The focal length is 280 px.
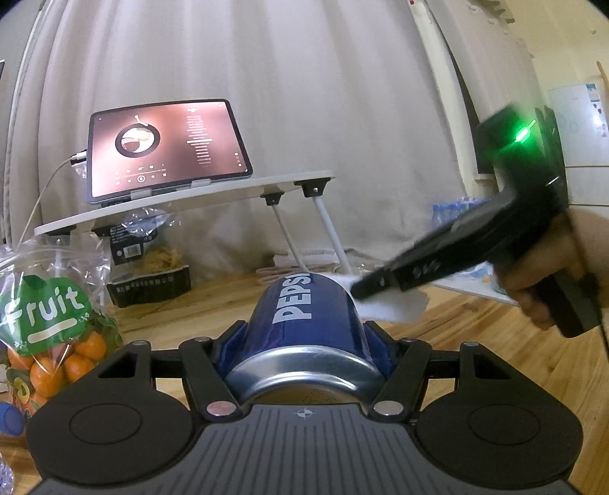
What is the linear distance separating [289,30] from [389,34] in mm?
424

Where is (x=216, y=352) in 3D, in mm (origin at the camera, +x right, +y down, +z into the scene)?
(-32, 35, 98)

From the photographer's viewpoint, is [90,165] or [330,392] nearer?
[330,392]

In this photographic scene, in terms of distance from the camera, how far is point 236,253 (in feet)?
2.53

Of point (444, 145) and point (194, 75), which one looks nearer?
point (194, 75)

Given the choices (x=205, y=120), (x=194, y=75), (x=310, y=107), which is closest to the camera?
(x=205, y=120)

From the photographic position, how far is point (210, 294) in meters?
0.62

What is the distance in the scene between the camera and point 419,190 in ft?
3.01

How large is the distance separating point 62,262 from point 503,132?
45.0 cm

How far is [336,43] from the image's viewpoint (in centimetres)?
75.6

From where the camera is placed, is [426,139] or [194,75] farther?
[426,139]

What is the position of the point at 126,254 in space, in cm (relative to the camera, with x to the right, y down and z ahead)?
(-43.0, -0.8, 59.6)

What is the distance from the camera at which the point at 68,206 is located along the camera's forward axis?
1.824 feet

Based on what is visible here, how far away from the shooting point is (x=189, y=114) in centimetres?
39.6

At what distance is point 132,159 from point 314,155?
0.55m

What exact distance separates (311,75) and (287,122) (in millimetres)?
188

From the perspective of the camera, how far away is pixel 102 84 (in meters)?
0.53

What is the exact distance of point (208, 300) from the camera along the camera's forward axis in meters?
0.58

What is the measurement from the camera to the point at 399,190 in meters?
0.89

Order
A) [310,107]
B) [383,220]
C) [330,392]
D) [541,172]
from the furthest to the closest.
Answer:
[383,220] → [310,107] → [541,172] → [330,392]

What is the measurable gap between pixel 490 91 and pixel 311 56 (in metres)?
1.02

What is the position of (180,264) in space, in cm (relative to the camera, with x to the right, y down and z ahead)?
(-31.1, 1.6, 66.9)

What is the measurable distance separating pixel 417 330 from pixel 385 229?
1.981 feet
